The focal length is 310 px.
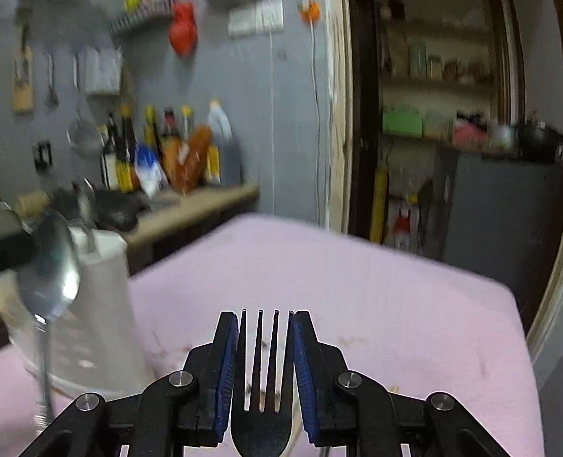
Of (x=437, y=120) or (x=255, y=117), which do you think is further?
(x=437, y=120)

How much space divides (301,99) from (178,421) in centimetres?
81.6

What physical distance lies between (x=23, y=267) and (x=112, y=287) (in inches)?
2.41

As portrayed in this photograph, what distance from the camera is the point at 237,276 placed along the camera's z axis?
0.38 metres

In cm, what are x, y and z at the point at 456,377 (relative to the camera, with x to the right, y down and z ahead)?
(15.5, 12.6, 21.4)

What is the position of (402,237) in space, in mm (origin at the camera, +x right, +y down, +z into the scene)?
(677, 47, 1635)

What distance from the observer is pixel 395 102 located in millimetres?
1819

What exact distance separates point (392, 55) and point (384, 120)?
468mm

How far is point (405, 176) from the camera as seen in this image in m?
1.89

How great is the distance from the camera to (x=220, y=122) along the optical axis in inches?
31.75

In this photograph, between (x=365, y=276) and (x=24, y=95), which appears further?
(x=24, y=95)

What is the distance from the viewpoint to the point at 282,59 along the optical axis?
752 millimetres

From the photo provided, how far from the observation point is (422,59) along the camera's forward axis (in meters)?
1.61

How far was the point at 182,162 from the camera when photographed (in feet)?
2.69

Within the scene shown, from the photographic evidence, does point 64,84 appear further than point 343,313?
Yes

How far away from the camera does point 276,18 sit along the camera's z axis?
27.87 inches

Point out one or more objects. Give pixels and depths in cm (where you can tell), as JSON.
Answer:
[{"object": "fork", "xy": [263, 427]}, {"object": "pink cloth", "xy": [364, 287], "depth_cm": 35.8}, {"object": "spoon", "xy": [50, 277], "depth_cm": 12.9}]

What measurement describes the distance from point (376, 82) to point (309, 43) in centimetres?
100.3
